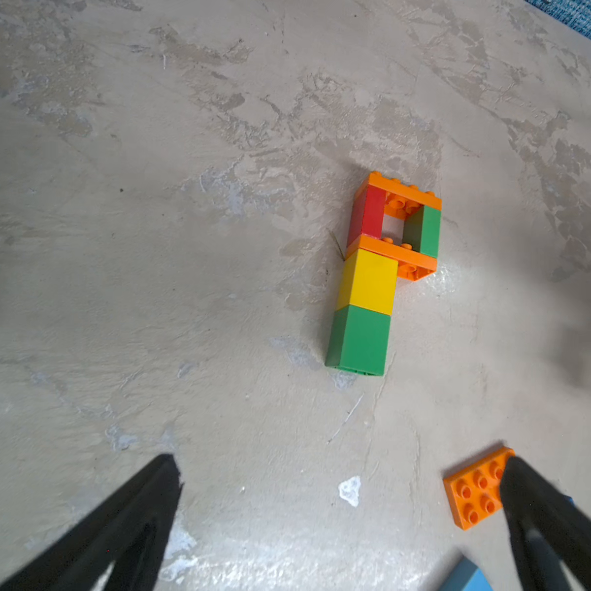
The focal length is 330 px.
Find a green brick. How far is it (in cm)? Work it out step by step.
Location: (359, 327)
Opposite edges: (353, 372), (365, 309)
Size in pixels = sqrt((365 - 353)**2 + (372 - 309)**2) = 64 px
Physical size ~ 4.0 cm
Distance = focal length * physical size / size in pixels = 330 * 4.0 / 64 = 20.6 cm
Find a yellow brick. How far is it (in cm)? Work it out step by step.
Location: (369, 276)
Opposite edges: (364, 308), (372, 252)
Size in pixels = sqrt((372 - 364)**2 + (308 - 252)**2) = 57 px
Physical size ~ 3.8 cm
Distance = focal length * physical size / size in pixels = 330 * 3.8 / 57 = 22.0 cm
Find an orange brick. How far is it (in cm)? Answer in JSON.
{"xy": [471, 487], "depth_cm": 24.0}
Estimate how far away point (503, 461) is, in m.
0.257
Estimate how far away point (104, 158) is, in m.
0.223
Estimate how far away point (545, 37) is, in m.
0.416
